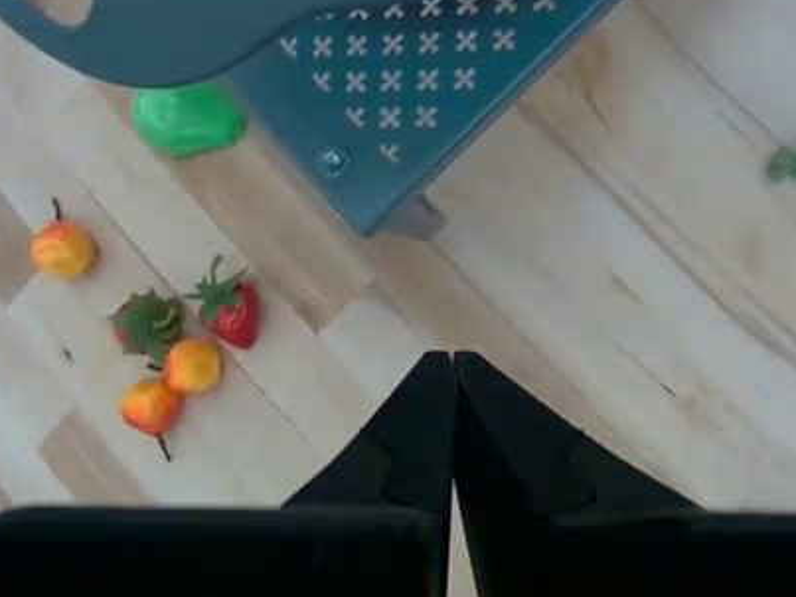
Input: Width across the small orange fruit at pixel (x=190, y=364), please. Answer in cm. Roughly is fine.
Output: The small orange fruit at pixel (x=190, y=364) is roughly 3 centimeters across.
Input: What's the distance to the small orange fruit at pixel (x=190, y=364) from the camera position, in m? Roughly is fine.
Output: The depth of the small orange fruit at pixel (x=190, y=364) is 0.33 meters.
